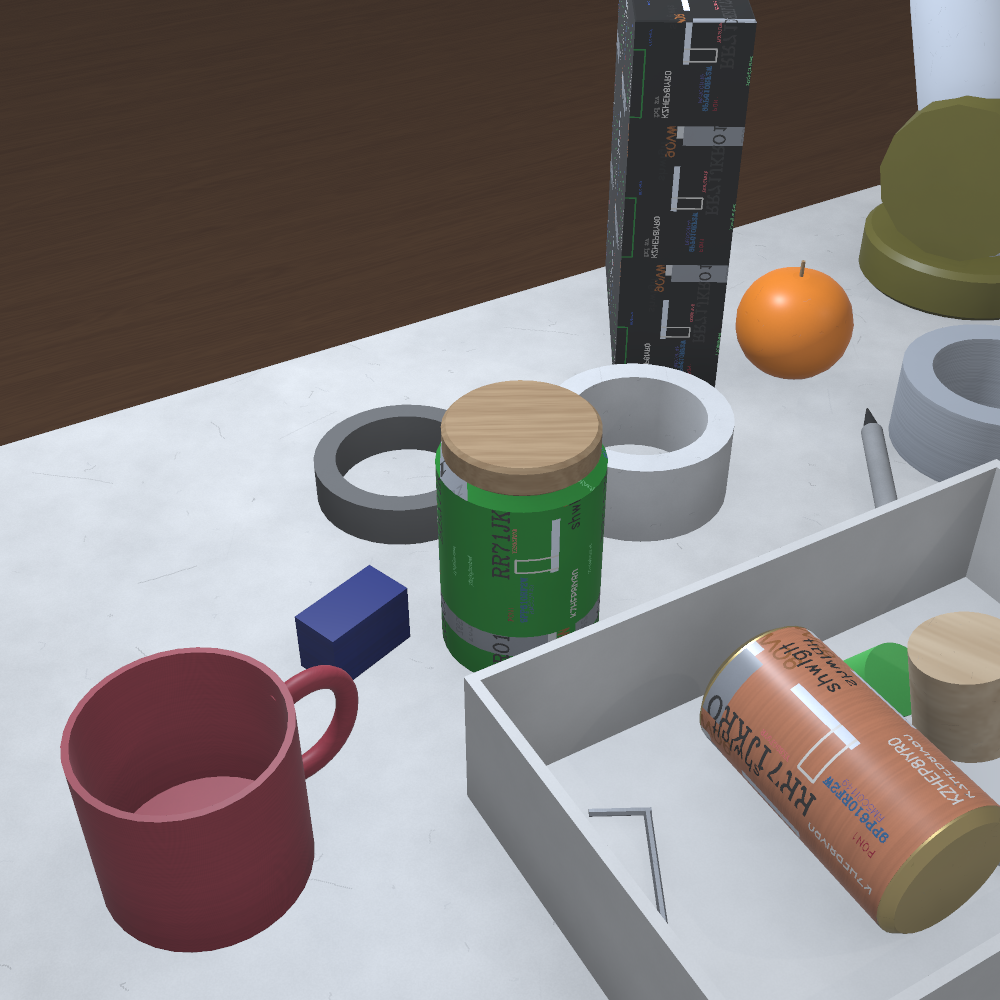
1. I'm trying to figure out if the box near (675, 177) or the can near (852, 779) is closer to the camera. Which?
The can
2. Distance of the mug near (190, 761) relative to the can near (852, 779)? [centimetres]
Approximately 28.1 cm
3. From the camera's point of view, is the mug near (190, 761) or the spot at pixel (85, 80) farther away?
The spot at pixel (85, 80)
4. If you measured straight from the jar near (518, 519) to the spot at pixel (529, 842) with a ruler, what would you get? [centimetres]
Approximately 13.5 cm
